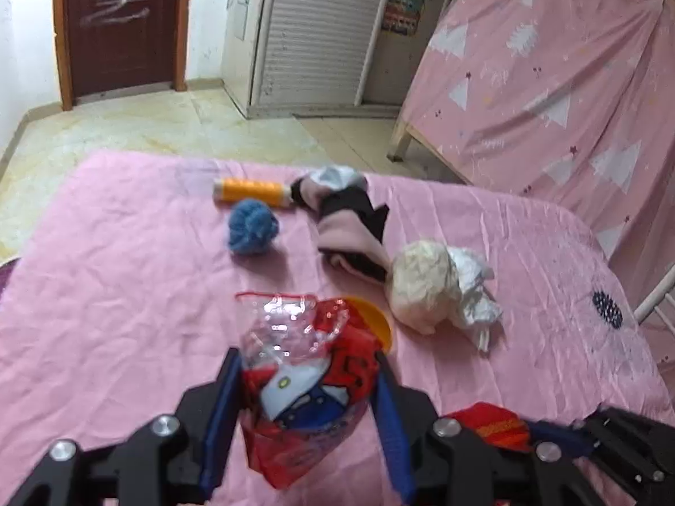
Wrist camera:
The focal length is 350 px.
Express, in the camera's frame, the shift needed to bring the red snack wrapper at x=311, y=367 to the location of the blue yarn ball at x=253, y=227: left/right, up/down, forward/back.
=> 1.2in to the left / 2.2in up / 4.0in forward.
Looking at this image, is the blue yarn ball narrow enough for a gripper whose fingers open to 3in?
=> Yep.
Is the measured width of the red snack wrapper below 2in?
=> Yep.
